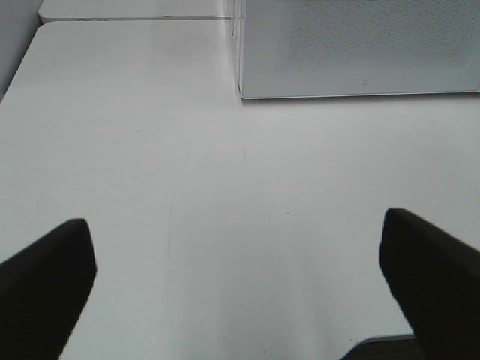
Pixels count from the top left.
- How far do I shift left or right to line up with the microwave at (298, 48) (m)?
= right: 0.085
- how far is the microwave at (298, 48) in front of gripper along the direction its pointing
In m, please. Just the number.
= 0.405
